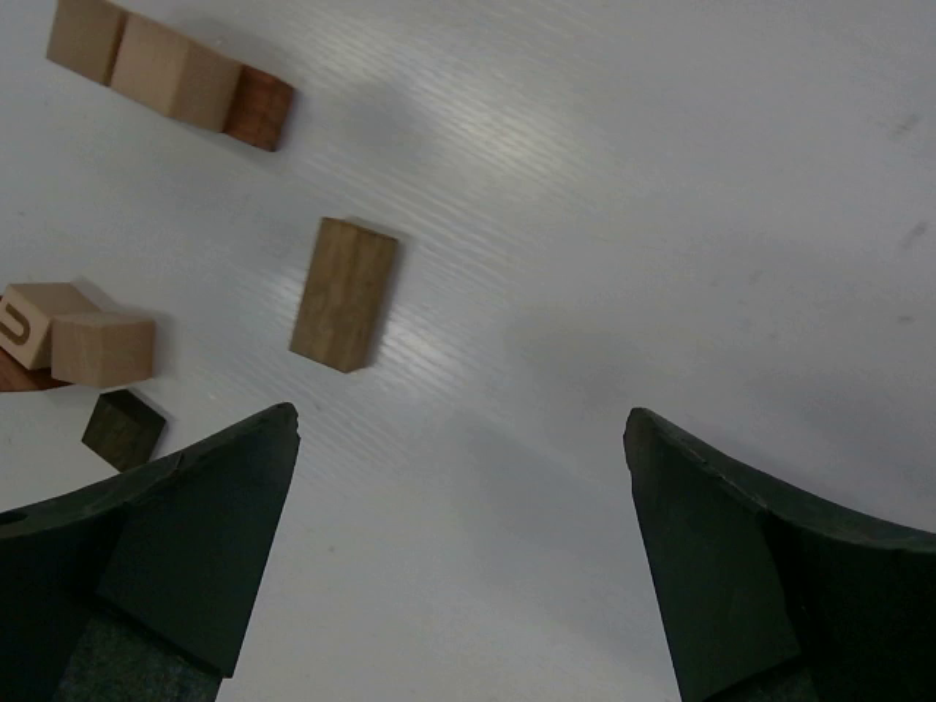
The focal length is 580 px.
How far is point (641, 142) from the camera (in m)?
0.21
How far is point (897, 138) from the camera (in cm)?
19.1
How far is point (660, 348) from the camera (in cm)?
22.0
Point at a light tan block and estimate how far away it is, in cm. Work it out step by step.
Location: (31, 306)
Opposite edges: (7, 351), (64, 284)
Apparent span = sqrt((64 - 7)**2 + (351 - 284)**2) = 88 px
True span ~ 4.0 cm
Distance = focal length * true span / apparent span = 580 * 4.0 / 88 = 26.4 cm
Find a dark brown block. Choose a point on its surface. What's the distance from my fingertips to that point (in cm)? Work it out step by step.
Where the fingertips would meet: at (459, 419), depth ~ 14.9 cm
Dark brown block: at (261, 103), depth ~ 23.6 cm
Ahead = object depth - fingertip depth = 23.6 - 14.9 = 8.7 cm
Right of the fingertips ~ -8.5 cm
Down from the fingertips ~ -12.0 cm
Straight-line distance = sqrt(ahead**2 + right**2 + down**2) = sqrt(8.7**2 + (-8.5)**2 + (-12.0)**2) = 17.1 cm
